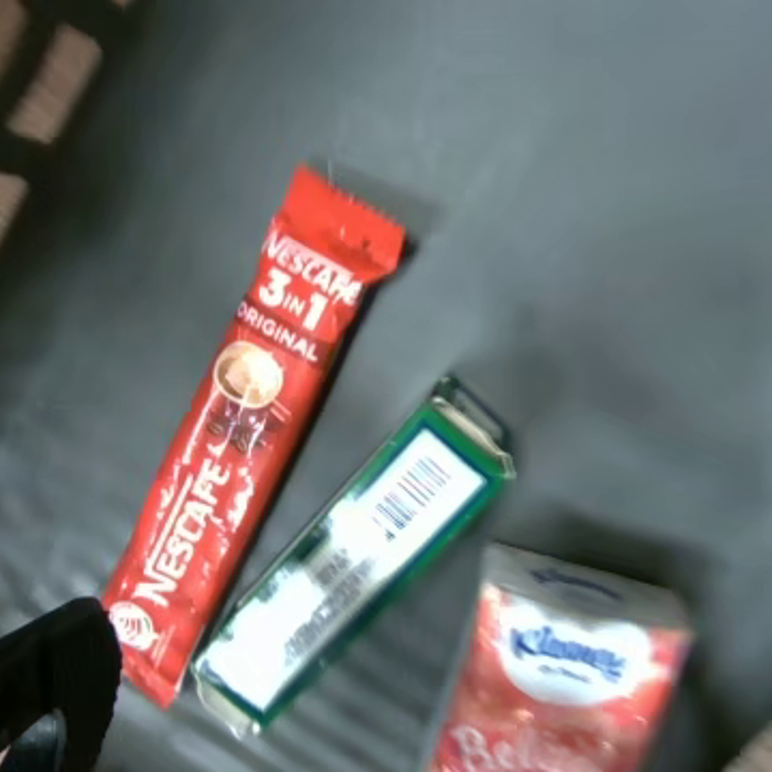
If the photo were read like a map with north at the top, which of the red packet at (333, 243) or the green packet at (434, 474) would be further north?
the red packet
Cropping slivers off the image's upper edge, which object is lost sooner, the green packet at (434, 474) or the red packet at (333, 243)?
the red packet
